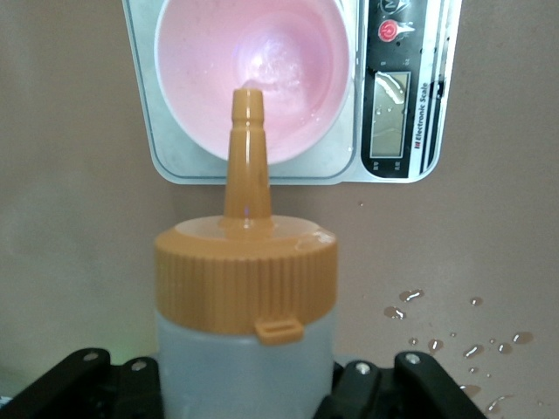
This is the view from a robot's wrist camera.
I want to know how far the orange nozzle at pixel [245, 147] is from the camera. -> about 9.9 cm
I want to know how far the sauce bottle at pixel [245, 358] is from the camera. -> about 7.4 cm
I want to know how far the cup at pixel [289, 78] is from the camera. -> about 19.3 cm
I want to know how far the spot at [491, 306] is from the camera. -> about 28.3 cm
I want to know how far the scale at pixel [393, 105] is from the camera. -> about 21.8 cm
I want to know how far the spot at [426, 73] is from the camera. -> about 20.8 cm
